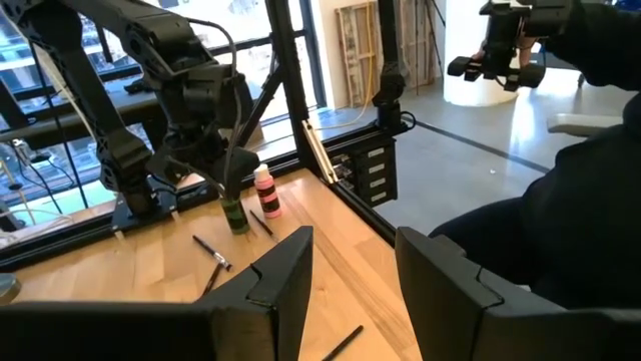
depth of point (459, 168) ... 237cm
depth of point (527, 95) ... 345cm
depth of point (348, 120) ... 341cm
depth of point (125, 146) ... 58cm
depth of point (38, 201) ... 189cm
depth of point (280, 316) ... 6cm
